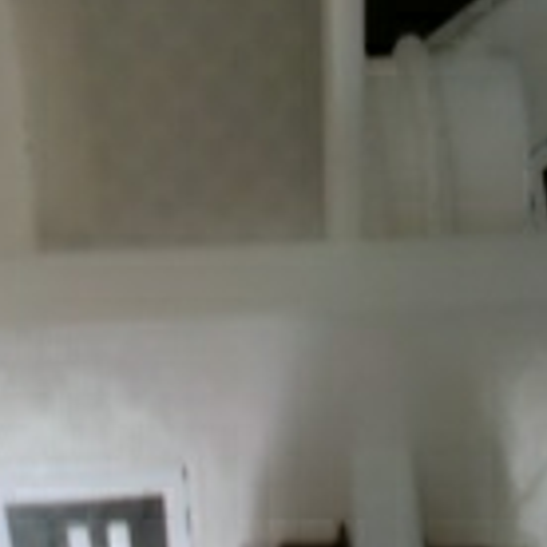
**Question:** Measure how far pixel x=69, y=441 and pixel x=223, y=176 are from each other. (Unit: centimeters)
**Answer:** 5.8 cm

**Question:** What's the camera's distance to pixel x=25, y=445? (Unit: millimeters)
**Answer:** 77 mm

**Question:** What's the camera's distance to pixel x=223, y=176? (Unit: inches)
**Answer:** 5.1 in

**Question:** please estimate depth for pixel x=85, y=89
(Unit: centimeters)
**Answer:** 12.6 cm

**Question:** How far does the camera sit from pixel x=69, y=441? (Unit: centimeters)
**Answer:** 7.7 cm

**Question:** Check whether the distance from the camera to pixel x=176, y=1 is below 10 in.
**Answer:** yes

